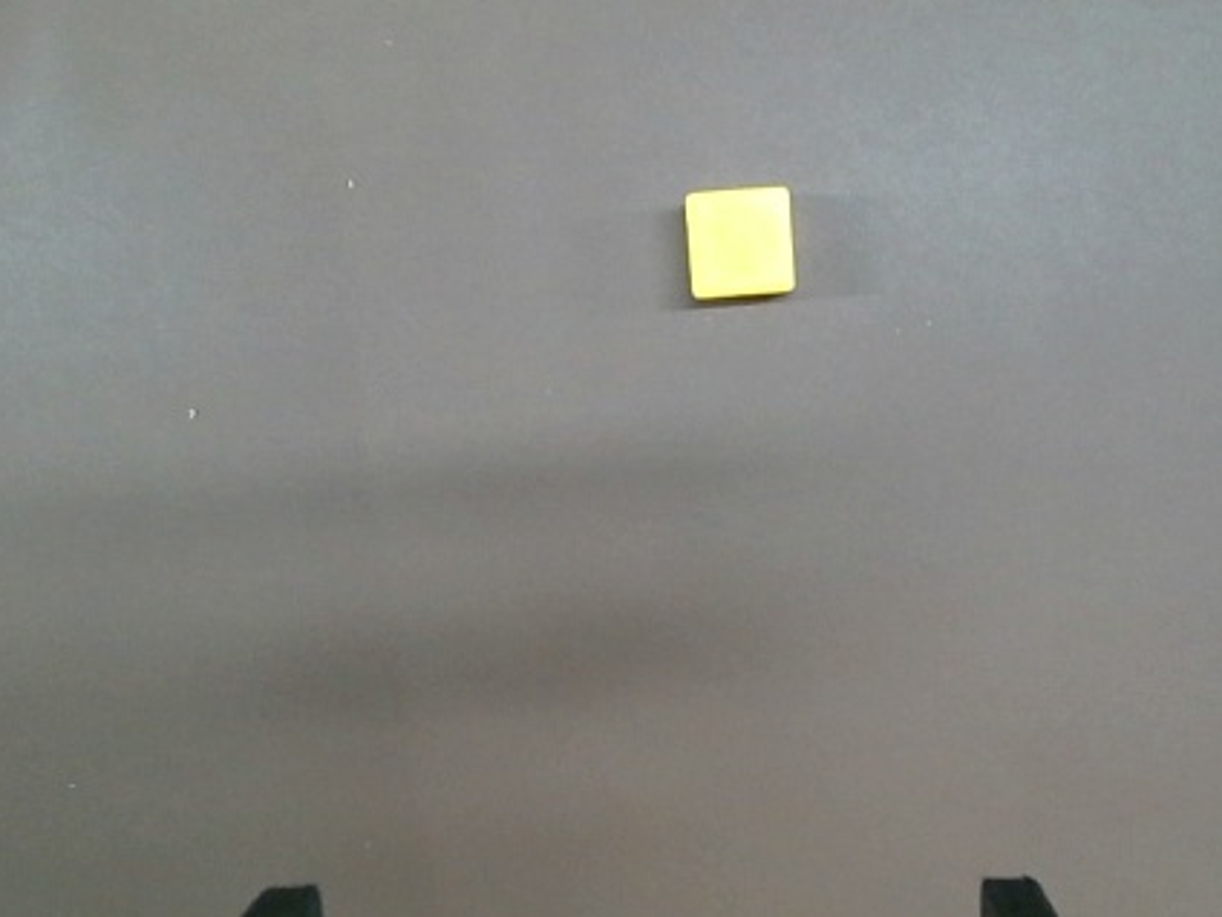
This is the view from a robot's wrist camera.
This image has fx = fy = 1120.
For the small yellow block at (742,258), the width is 0.05m.
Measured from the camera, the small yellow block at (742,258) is 0.54m away.
